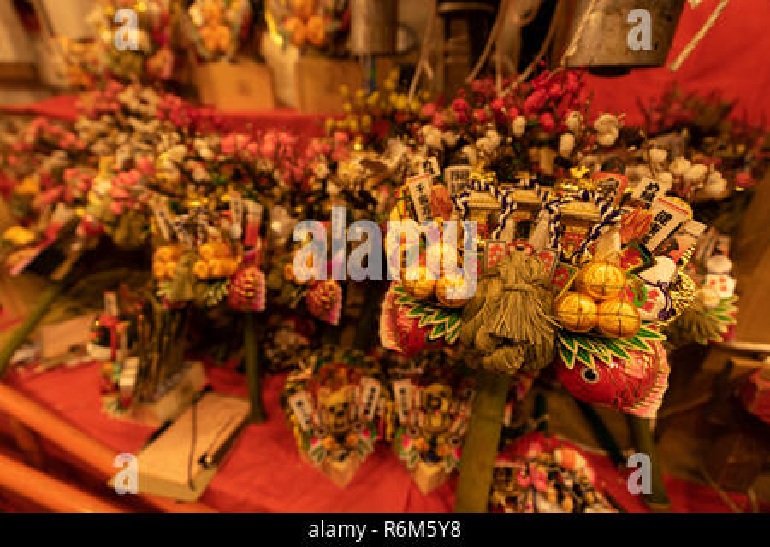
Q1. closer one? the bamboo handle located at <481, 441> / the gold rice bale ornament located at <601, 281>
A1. gold rice bale ornament

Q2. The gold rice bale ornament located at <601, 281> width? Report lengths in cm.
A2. 3.1

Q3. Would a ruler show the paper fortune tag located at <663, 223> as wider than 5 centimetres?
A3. no

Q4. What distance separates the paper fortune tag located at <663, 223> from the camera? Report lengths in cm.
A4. 31.5

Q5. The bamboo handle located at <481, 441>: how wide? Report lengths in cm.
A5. 2.9

